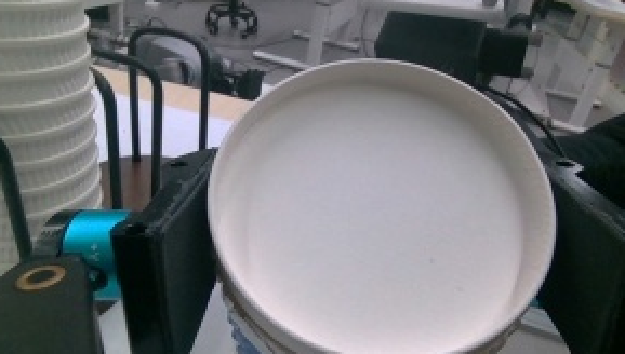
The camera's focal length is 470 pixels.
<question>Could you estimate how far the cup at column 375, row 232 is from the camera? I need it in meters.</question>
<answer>approximately 0.086m</answer>
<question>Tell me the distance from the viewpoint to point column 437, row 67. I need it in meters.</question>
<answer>approximately 0.180m</answer>
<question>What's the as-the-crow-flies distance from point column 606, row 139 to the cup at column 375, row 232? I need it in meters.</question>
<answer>approximately 0.311m</answer>
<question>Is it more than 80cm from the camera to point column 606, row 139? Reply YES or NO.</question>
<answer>NO</answer>
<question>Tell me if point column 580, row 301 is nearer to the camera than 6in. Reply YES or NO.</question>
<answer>YES</answer>
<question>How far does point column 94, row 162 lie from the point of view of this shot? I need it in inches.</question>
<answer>approximately 10.3in</answer>
